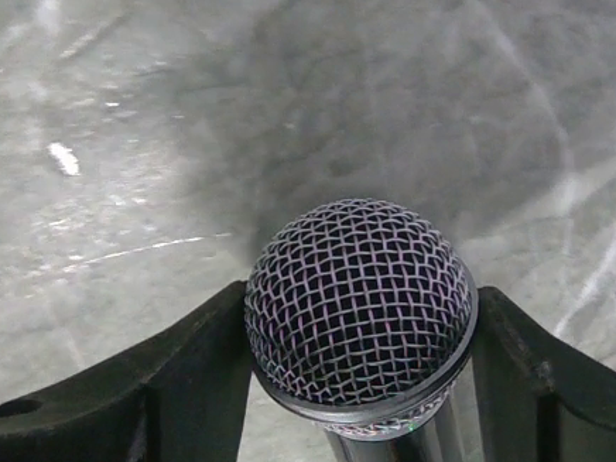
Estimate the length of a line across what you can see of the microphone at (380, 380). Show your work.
True span ≈ 4.2 cm
Opposite edges: (259, 380), (455, 380)
Span in pixels = 455 - 259 = 196 px
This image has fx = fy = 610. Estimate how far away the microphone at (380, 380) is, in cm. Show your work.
Depth = focal length × true span / span in pixels = 610 × 4.2 / 196 = 13.1 cm
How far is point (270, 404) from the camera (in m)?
0.191
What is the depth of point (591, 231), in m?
0.168
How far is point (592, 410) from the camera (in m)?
0.073
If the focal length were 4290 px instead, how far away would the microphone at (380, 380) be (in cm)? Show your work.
Depth = focal length × true span / span in pixels = 4290 × 4.2 / 196 = 91.9 cm
